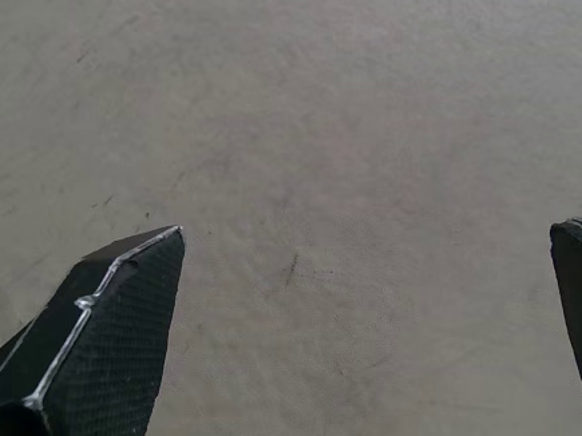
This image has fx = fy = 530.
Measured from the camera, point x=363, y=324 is 15 cm away.
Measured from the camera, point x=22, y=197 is 16 cm away.
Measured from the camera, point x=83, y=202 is 16 cm away.
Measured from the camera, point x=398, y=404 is 14 cm away.
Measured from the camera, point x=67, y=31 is 20 cm away.
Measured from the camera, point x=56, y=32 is 20 cm away.
